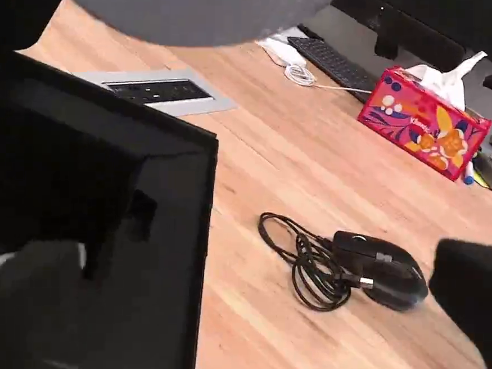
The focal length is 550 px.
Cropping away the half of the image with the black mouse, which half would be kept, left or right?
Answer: left
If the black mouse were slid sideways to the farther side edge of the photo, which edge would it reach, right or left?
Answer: left
